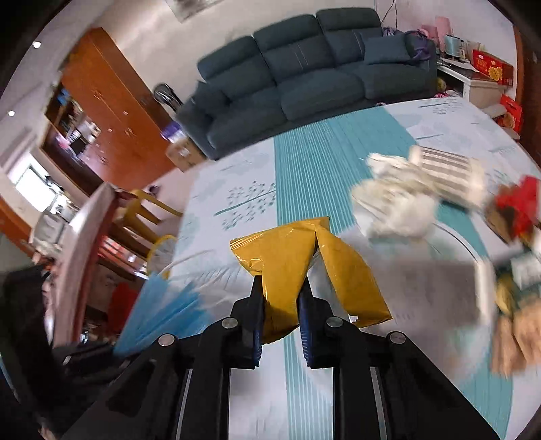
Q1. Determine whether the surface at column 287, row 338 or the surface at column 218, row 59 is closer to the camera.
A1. That would be the surface at column 287, row 338.

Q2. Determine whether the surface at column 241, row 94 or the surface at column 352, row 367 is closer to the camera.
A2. That would be the surface at column 352, row 367.

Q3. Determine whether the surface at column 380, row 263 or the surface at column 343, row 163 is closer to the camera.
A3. That would be the surface at column 380, row 263.

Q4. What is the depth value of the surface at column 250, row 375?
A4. Depth: 6.5 in.

